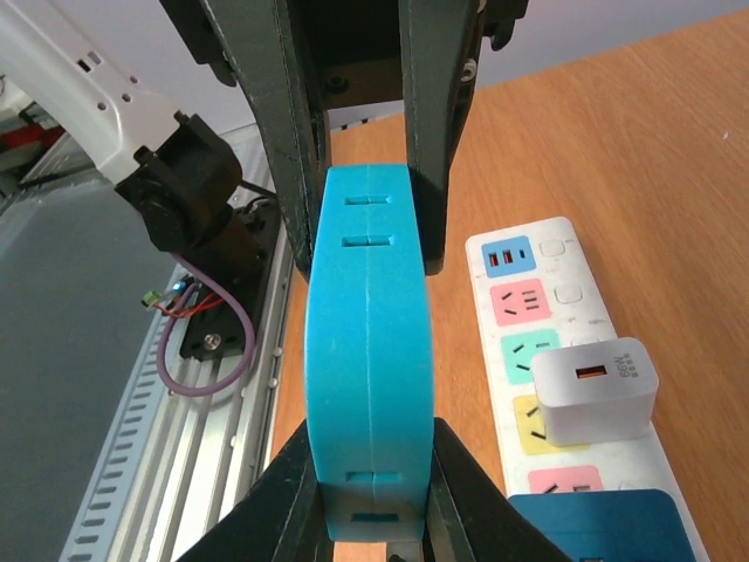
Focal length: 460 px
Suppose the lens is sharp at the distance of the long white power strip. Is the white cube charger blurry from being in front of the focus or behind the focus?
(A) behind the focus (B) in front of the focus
B

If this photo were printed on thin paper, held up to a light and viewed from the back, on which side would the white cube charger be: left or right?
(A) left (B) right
A

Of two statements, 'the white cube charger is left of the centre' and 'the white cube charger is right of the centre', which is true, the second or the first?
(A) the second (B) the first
A

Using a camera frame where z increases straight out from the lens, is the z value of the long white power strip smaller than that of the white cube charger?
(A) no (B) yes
A

